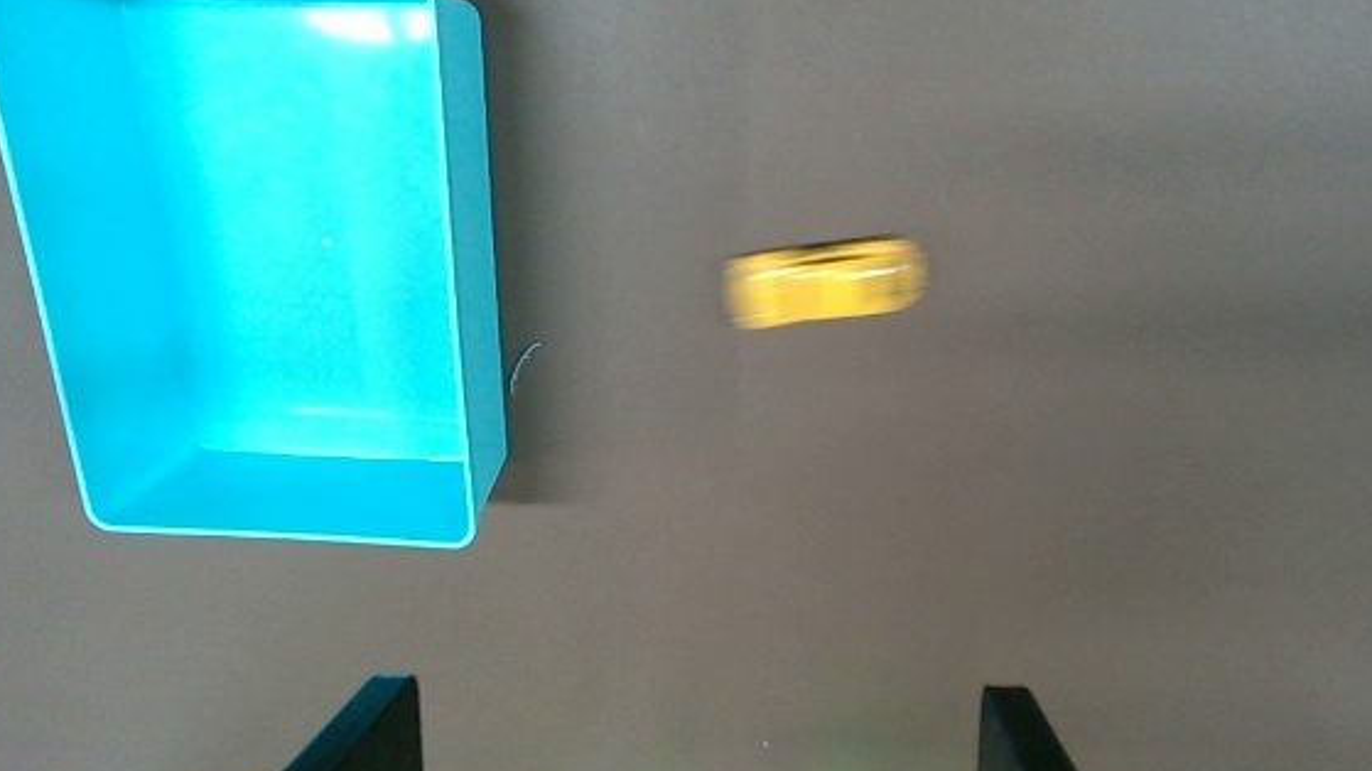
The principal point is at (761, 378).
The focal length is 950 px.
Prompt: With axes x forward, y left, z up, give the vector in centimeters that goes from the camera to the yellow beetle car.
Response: (61.2, -7.0, 6.6)

